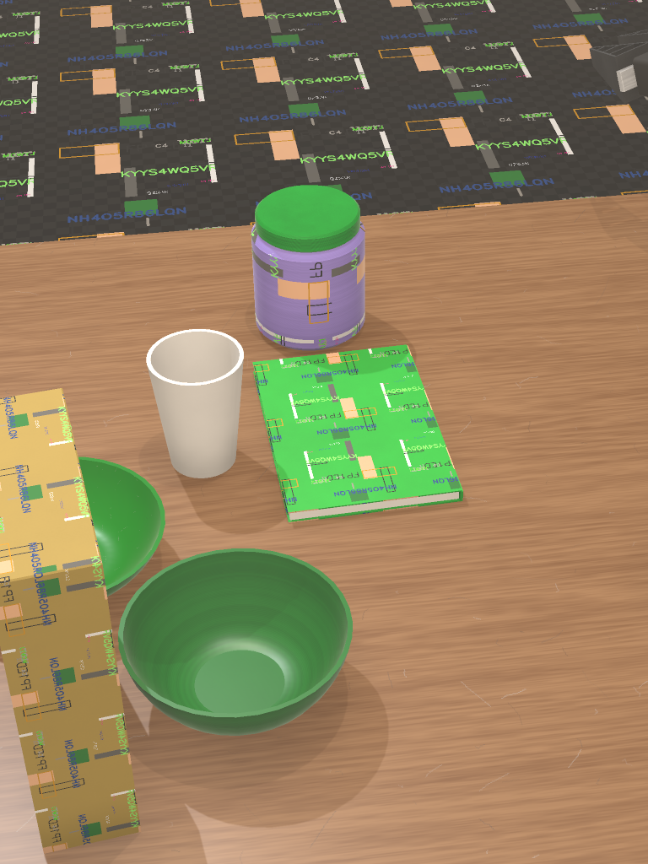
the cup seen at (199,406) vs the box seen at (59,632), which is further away The cup
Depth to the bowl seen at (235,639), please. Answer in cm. 96.9 cm
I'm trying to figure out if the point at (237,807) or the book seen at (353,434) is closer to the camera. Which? The point at (237,807)
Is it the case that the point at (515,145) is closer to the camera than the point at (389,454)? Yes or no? No
